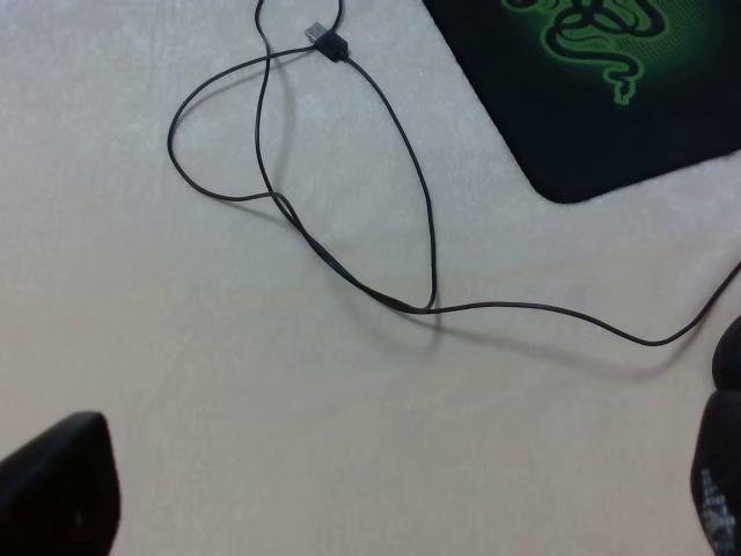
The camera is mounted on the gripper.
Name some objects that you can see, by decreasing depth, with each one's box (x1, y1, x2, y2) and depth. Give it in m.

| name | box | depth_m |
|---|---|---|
| black usb cable | [167, 0, 741, 346] | 0.471 |
| black green mouse pad | [425, 0, 741, 203] | 0.450 |

